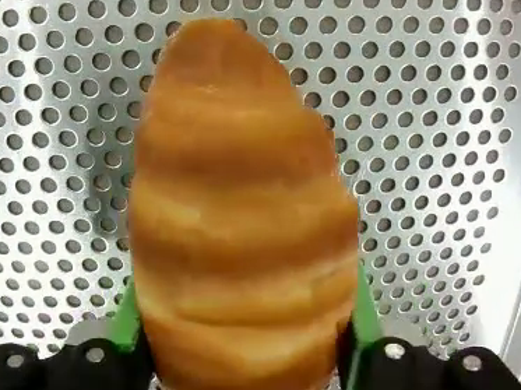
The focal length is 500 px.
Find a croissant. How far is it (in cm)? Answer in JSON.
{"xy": [243, 215], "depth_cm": 10.1}
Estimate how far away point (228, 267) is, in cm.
10.1
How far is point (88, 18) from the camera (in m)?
0.13
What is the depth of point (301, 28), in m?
0.13
